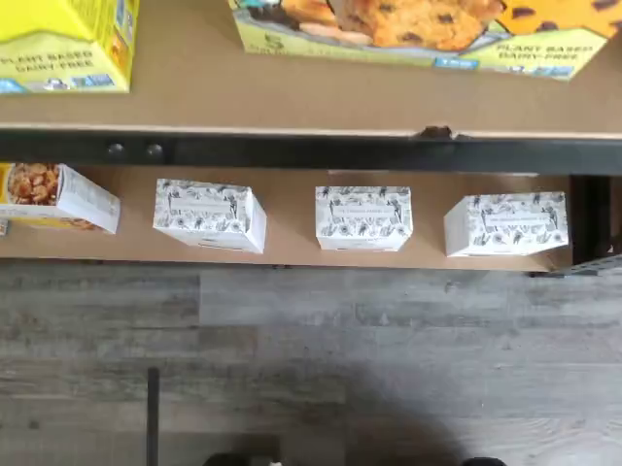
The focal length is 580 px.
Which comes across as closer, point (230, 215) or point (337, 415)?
point (230, 215)

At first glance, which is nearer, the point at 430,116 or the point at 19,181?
the point at 430,116

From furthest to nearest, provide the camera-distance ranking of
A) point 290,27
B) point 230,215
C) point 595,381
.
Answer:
point 595,381 > point 230,215 > point 290,27

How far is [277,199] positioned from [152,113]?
65.9 centimetres

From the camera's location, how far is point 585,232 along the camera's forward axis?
0.89 metres

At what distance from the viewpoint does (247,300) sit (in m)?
0.99

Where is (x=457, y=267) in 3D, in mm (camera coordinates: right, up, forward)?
(216, -37, 916)

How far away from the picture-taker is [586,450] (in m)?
0.93

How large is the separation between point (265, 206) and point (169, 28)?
2.150 feet

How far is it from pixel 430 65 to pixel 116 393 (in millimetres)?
876

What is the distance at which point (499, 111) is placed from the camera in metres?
0.28

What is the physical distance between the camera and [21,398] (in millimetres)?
990

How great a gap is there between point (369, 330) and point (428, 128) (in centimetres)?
72.3

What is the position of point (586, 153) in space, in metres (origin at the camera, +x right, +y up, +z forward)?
(0.135, 0.045, 0.298)

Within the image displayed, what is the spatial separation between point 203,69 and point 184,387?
0.79 m

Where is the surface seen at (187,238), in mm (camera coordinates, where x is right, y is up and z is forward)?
(-190, 8, 840)

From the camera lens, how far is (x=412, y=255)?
0.92m

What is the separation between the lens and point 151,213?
0.95 meters

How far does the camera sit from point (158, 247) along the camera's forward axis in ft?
3.10

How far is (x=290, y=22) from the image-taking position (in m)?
0.24

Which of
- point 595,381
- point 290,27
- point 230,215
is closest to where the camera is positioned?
point 290,27

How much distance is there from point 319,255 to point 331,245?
85mm

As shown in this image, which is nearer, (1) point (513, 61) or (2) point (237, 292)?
(1) point (513, 61)
